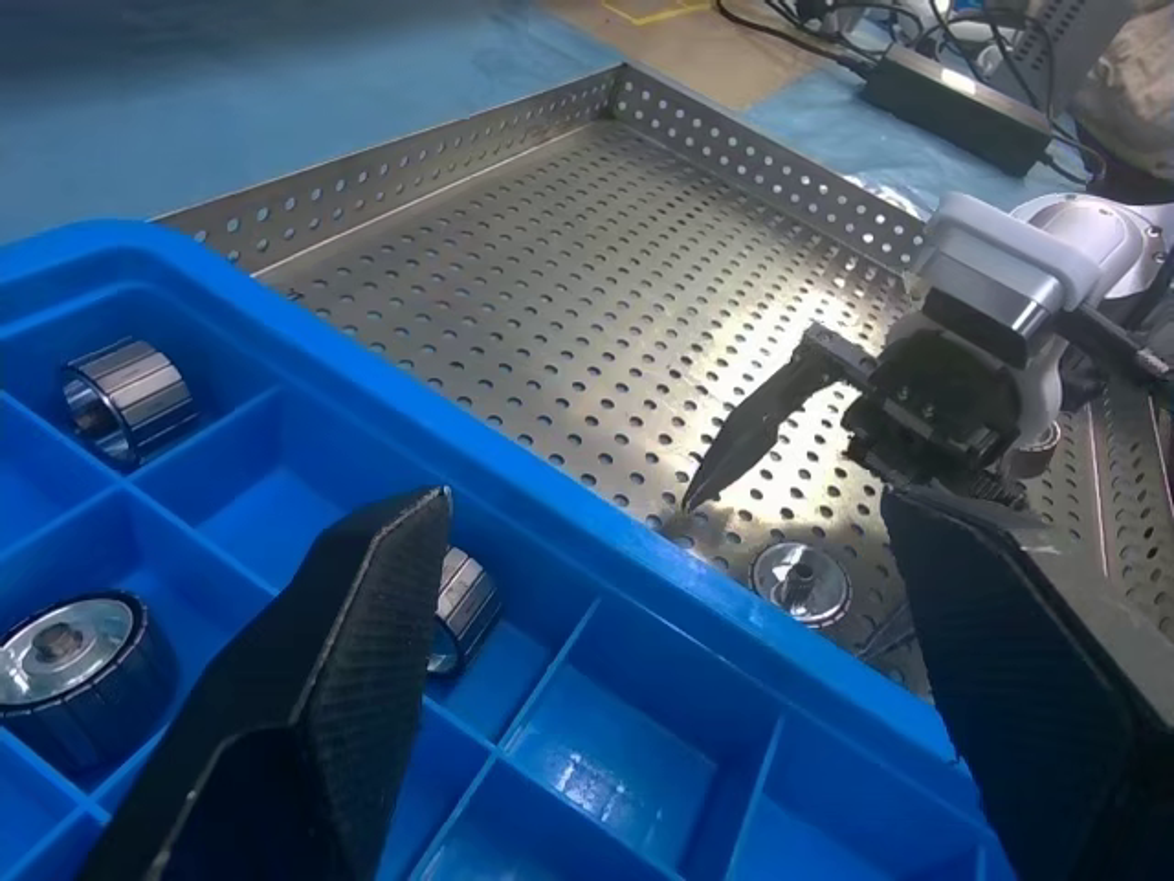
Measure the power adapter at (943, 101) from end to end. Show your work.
True size ≈ 20.1 cm
Opposite edges: (876, 67), (1044, 153)
Apparent size = √((1044 − 876)² + (153 − 67)²) = 189 px
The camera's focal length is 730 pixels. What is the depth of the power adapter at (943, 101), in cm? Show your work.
Distance = focal length × true size ÷ apparent size = 730 × 20.1 ÷ 189 = 77.6 cm
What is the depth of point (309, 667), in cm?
6.3
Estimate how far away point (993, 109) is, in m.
0.76
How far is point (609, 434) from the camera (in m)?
0.30
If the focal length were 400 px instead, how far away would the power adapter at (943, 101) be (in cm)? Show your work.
Distance = focal length × true size ÷ apparent size = 400 × 20.1 ÷ 189 = 42.5 cm
